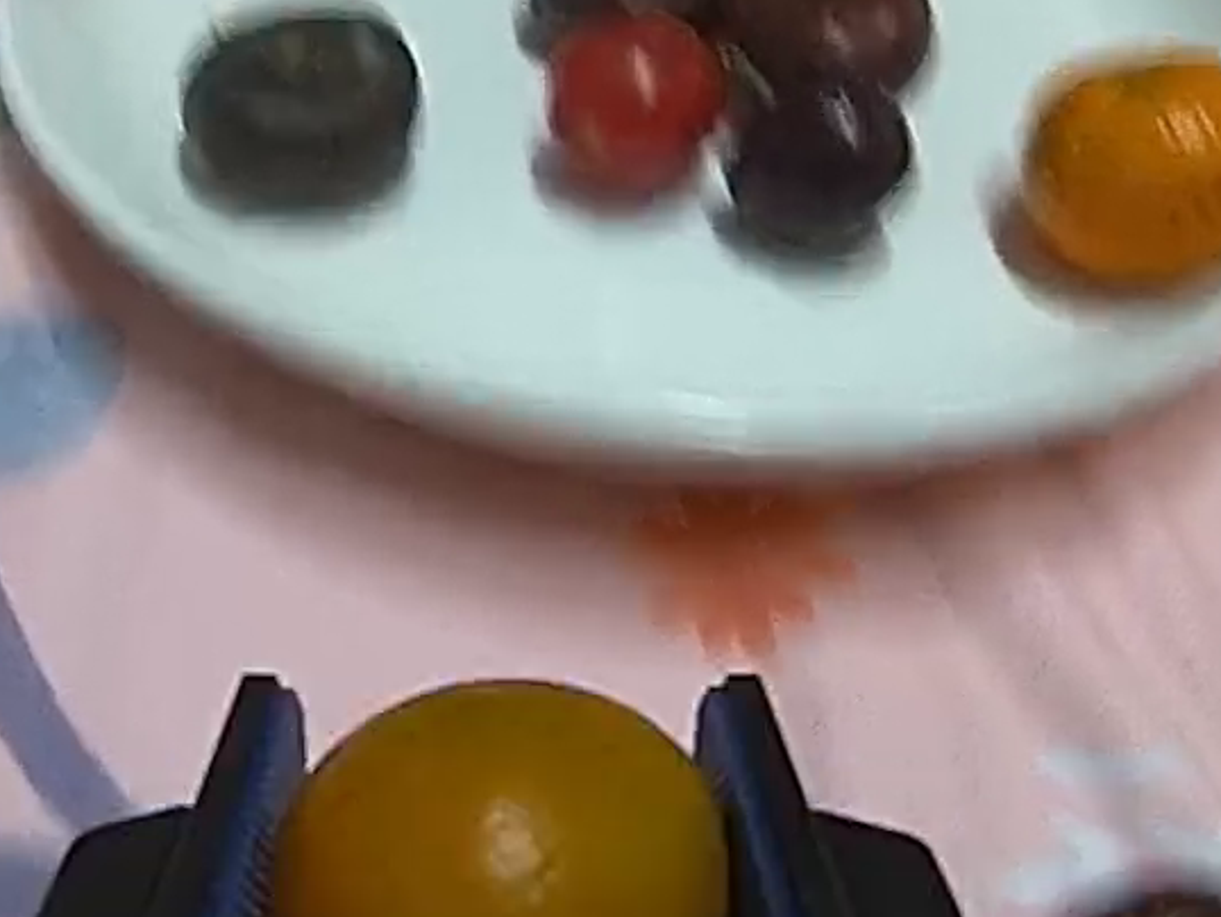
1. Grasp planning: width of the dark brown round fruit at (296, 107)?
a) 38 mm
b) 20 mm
a
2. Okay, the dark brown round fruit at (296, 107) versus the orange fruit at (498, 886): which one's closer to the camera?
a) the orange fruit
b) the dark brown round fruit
a
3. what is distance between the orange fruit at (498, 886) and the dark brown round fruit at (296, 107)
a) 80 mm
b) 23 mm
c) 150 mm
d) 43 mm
c
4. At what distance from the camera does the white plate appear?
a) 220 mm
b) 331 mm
a
